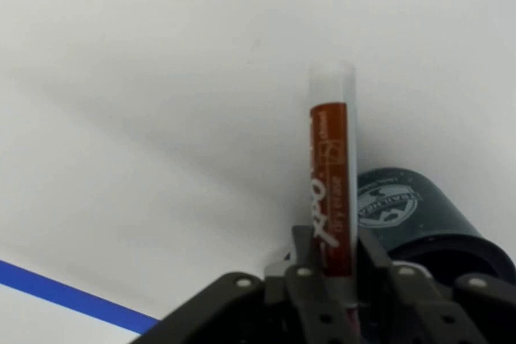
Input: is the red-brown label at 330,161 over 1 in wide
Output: No
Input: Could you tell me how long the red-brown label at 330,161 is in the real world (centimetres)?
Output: Around 6.2 cm
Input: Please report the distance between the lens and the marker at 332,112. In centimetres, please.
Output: Around 15.0 cm
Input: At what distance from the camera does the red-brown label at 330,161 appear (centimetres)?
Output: Around 15.0 cm
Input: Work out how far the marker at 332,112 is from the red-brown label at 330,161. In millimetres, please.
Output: Around 17 mm
